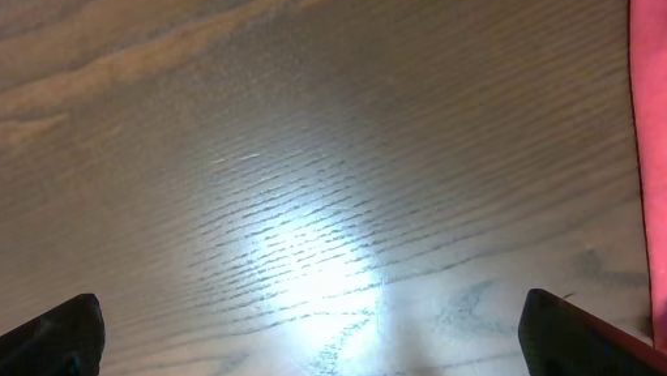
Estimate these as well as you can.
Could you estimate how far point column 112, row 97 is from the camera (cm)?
about 22.3 cm

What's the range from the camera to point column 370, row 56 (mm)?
about 213 mm

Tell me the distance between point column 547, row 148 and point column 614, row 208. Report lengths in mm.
about 52 mm

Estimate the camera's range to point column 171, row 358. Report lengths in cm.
about 28.2 cm

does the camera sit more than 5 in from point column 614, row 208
yes

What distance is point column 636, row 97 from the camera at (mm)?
about 215 mm

